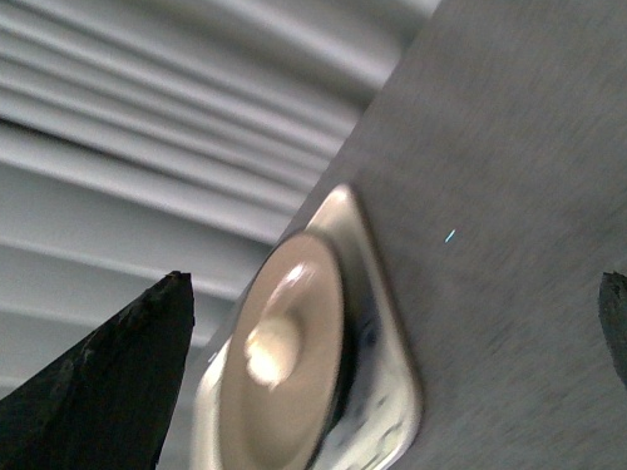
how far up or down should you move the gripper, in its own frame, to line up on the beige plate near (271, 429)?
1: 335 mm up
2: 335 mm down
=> 2
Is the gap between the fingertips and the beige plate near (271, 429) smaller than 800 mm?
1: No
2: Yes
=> 2
